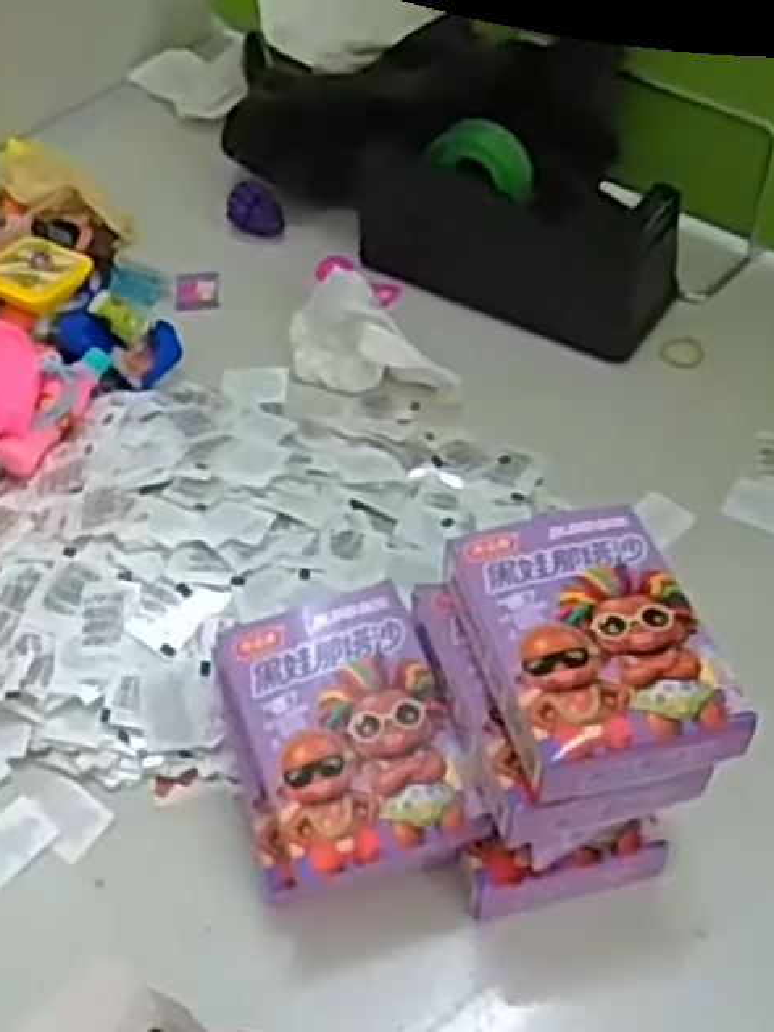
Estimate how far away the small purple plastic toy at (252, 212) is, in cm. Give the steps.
Edge pixels: (255, 178), (255, 237)
Actual span ≈ 3.1 cm
Span in pixels = 237 - 178 = 59 px
Focal length ≈ 1280 px
Distance = focal length × actual span / span in pixels = 1280 × 3.1 / 59 = 67.3 cm
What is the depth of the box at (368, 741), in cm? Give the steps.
Edge pixels: (320, 597), (403, 869)
Actual span ≈ 9.8 cm
Span in pixels = √((403 - 320)² + (869 - 597)²) = 284 px
Distance = focal length × actual span / span in pixels = 1280 × 9.8 / 284 = 44.2 cm
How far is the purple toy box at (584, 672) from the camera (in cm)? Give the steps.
Edge pixels: (541, 515), (655, 781)
Actual span ≈ 9.1 cm
Span in pixels = √((655 - 541)² + (781 - 515)²) = 289 px
Distance = focal length × actual span / span in pixels = 1280 × 9.1 / 289 = 40.3 cm
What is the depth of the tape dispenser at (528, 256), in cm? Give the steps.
Edge pixels: (358, 232), (676, 279)
Actual span ≈ 15.4 cm
Span in pixels = √((676 - 358)² + (279 - 232)²) = 321 px
Distance = focal length × actual span / span in pixels = 1280 × 15.4 / 321 = 61.4 cm
